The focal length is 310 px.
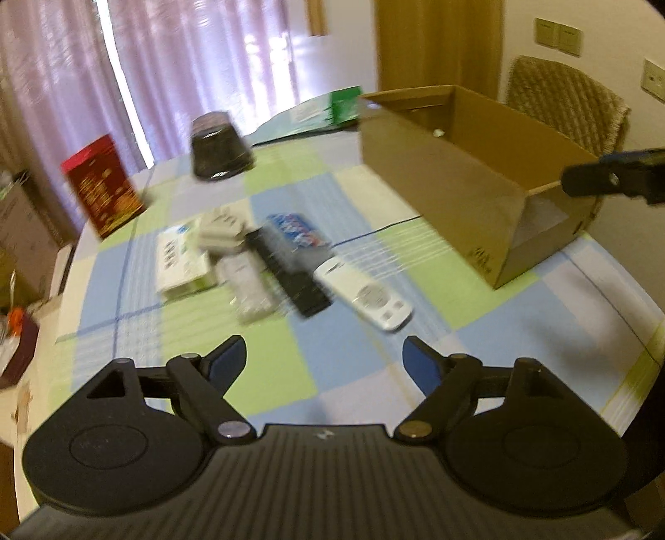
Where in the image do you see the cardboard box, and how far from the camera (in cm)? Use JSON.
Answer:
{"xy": [452, 178], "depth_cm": 31.1}

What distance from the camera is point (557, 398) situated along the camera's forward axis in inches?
2.55

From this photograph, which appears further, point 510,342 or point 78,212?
point 78,212

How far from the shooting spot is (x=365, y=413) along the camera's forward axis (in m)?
0.240

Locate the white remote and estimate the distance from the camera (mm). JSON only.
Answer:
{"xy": [366, 296], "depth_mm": 311}

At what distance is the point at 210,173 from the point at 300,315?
1.196 ft

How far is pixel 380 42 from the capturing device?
63.2 cm

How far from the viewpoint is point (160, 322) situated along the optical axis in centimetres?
32.7

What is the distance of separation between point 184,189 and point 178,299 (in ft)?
0.910

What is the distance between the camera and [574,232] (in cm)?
32.8

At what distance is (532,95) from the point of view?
669 mm

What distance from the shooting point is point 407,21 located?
0.604m

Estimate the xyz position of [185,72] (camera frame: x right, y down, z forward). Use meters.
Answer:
(-0.657, -0.903, 1.138)

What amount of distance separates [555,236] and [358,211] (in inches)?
10.71

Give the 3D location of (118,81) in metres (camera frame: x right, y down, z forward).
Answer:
(-0.944, -0.838, 0.991)

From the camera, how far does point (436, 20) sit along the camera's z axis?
61.8cm

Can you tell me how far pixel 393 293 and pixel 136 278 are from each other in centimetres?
34.6

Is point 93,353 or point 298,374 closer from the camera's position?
point 298,374
